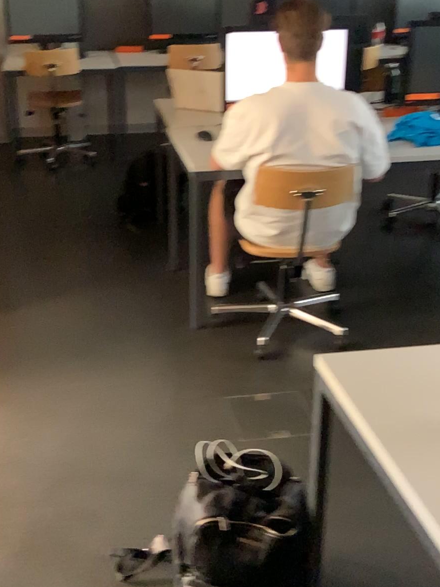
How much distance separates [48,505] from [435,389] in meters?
1.28

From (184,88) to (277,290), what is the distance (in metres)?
1.85

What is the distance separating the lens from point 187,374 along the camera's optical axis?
305 cm

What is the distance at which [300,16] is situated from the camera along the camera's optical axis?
3.82m

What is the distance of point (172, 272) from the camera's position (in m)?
3.98

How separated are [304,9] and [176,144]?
1.06m

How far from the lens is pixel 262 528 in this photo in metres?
1.82

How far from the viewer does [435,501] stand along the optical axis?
1.27 meters

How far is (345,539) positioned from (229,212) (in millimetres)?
1960

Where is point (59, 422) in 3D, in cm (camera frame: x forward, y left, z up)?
(274, 55, -44)

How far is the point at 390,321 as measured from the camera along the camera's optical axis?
3.42m

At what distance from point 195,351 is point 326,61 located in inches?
48.9

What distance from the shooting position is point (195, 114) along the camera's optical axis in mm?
4581

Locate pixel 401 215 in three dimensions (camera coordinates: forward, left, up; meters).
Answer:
(4.65, -1.05, 0.45)

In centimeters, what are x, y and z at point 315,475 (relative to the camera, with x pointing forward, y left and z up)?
(182, -21, -41)

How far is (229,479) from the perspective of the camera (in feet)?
6.16

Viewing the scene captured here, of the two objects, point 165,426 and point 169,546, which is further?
point 165,426

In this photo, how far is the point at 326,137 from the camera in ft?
9.14

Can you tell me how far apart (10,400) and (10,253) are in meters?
1.45
